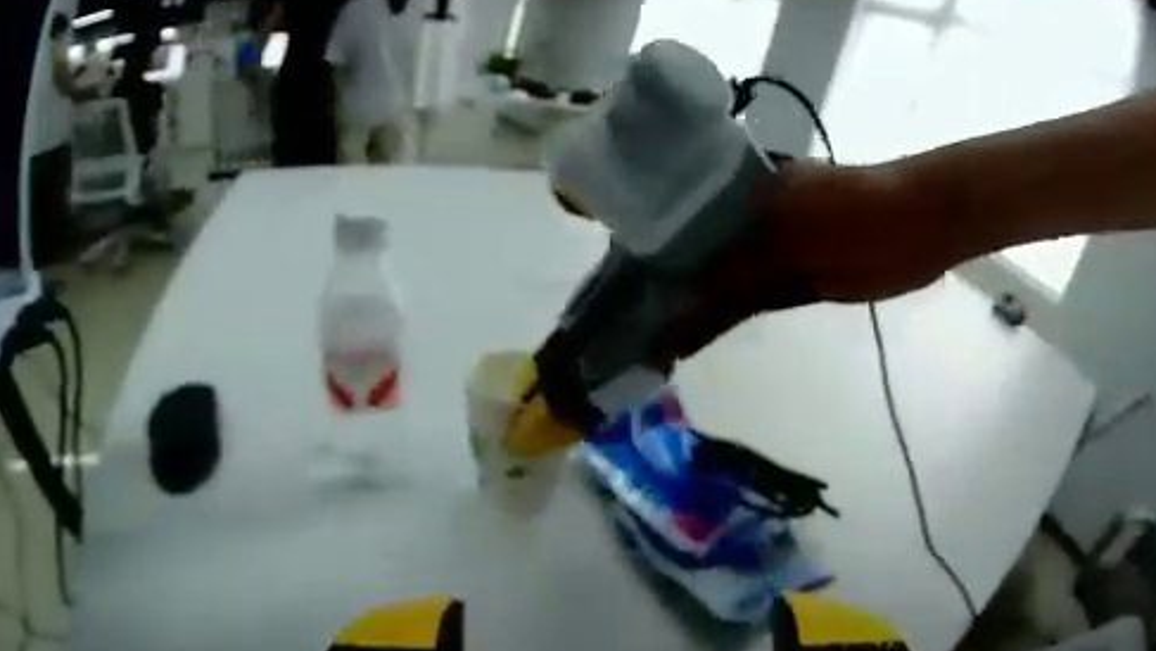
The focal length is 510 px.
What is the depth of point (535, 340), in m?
0.505
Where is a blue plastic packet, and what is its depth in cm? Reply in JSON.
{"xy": [689, 526], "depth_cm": 32.4}
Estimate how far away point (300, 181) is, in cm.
77.6
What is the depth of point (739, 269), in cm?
19.1
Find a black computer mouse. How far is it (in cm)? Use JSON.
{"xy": [193, 431], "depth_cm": 26.2}
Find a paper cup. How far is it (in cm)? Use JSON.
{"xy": [516, 481], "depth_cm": 27.8}
